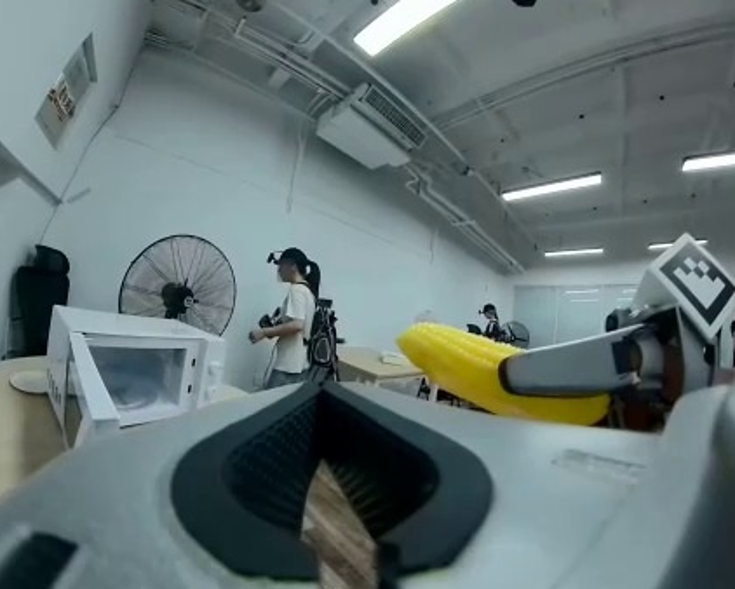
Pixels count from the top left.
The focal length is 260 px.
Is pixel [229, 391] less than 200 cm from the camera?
Yes

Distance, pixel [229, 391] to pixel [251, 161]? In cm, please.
Looks like 200.1 cm.

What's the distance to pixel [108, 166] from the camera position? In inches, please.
About 46.8 in from the camera.

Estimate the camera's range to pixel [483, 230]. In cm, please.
That's 443.3 cm.

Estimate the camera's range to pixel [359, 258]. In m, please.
It's 3.089 m away.

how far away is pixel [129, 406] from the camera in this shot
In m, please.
Estimated at 0.496 m.

